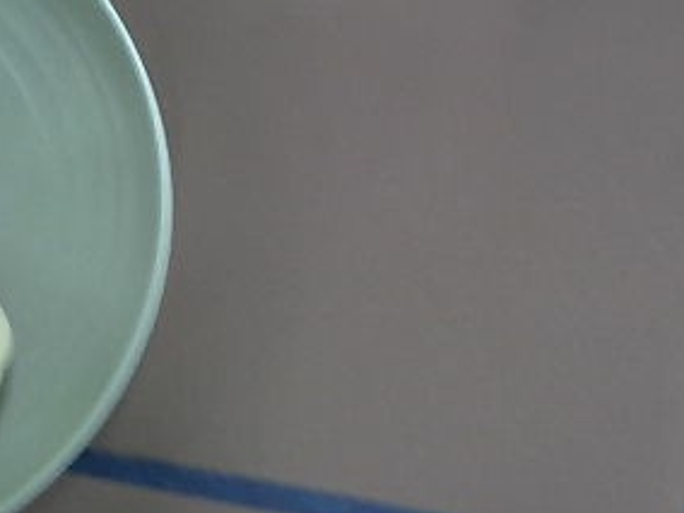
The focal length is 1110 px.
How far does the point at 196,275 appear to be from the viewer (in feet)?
1.184

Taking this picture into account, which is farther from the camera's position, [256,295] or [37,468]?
[256,295]

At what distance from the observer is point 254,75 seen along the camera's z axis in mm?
353

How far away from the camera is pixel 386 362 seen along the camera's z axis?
368 millimetres

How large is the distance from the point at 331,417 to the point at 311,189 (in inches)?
2.94

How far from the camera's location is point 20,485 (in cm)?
33.6

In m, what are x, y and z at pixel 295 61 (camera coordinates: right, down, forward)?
(-0.015, -0.063, 0.353)

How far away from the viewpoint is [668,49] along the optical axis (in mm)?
360

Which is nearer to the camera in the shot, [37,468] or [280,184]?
[37,468]

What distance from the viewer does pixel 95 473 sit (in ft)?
1.206

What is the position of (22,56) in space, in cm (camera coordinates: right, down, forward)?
(-9.8, -6.1, 33.6)

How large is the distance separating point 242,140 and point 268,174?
0.014 metres

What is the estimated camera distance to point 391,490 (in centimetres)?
37.4

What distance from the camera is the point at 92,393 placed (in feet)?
1.101

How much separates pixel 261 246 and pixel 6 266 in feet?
0.260

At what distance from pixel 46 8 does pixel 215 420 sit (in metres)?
0.141

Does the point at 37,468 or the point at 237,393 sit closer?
the point at 37,468

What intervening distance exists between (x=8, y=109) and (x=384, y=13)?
122 millimetres

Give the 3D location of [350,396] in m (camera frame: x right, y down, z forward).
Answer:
(0.003, 0.045, 0.369)

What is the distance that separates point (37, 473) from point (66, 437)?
0.043 ft

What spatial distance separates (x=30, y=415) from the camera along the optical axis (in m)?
0.341
